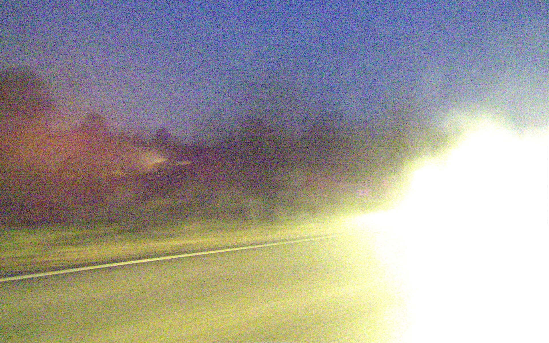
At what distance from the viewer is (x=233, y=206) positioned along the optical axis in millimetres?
9140

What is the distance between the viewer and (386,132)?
14255mm

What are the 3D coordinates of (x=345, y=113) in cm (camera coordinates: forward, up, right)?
(1269, 259, 311)

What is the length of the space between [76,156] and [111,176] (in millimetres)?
983

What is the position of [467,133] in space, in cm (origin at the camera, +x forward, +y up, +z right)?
(1911, 260, 1295)

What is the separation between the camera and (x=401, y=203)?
12702mm

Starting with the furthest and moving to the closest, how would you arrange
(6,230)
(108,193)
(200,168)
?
(200,168)
(108,193)
(6,230)

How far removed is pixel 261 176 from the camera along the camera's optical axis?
10.8 m

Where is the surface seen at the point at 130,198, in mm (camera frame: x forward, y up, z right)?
(7970, -683, -4142)

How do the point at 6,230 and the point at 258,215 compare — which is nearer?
the point at 6,230

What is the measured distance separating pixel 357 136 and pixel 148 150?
29.2ft

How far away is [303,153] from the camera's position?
37.1 feet

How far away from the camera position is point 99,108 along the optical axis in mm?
8067

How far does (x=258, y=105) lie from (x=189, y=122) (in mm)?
2779

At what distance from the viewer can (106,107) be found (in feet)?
26.3

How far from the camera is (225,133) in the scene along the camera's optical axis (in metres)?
9.50

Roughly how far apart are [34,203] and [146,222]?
2.66m

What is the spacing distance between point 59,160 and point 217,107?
482 centimetres

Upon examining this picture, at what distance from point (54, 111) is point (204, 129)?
412cm

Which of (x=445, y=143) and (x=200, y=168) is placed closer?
(x=200, y=168)

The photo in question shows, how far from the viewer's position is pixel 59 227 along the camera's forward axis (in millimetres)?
6575

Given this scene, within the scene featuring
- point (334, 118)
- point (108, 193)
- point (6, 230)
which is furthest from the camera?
point (334, 118)
